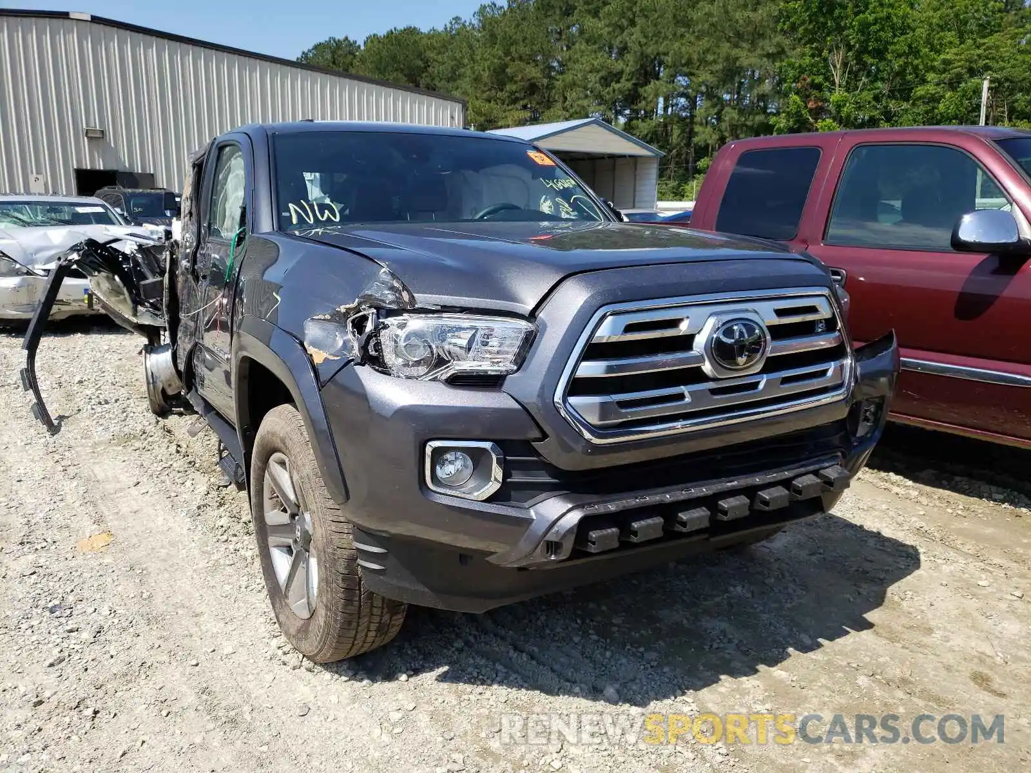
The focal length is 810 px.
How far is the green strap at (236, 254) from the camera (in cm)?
356.0
